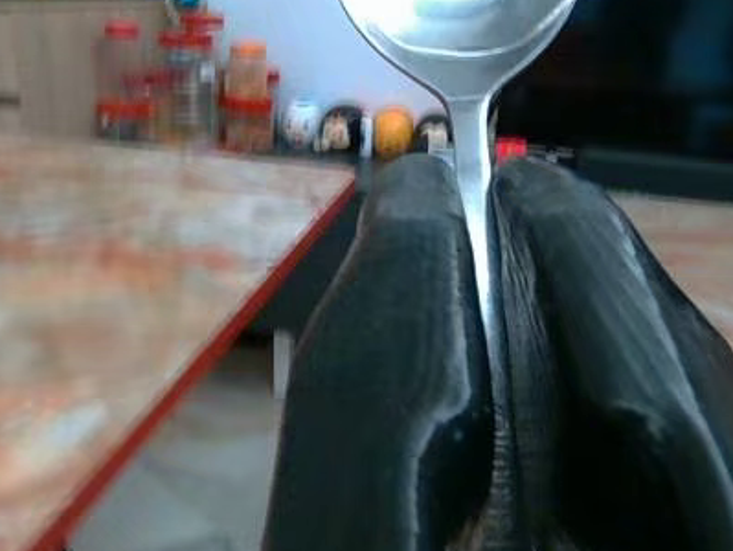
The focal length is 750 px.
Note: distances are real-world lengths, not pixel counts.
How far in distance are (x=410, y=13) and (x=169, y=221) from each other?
64.4 cm

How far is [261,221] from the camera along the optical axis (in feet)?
2.431

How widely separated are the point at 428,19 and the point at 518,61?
0.048ft

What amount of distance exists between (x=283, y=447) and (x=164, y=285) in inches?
20.35

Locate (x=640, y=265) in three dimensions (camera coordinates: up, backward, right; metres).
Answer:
(0.001, -0.071, 0.026)

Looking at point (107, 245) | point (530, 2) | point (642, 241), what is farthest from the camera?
point (107, 245)

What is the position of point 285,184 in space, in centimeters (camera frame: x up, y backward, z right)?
(10.6, -87.5, -9.4)

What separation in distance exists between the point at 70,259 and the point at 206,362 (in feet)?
0.692

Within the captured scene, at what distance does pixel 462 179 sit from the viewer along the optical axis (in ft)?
0.332

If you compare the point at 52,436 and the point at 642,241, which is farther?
the point at 52,436

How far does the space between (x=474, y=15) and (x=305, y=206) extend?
694mm

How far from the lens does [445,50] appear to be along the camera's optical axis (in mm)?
108

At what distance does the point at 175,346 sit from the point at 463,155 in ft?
1.328

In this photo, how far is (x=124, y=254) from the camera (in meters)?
0.626

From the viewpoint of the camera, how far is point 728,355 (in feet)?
0.232

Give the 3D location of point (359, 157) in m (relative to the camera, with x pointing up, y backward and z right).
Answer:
(0.219, -1.378, -0.013)

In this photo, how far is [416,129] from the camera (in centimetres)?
140.9

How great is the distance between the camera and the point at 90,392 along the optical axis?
0.422 metres

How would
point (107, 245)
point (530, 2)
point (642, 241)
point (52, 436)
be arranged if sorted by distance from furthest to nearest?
point (107, 245), point (52, 436), point (530, 2), point (642, 241)

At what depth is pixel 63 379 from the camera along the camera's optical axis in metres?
0.433

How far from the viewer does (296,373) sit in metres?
0.073
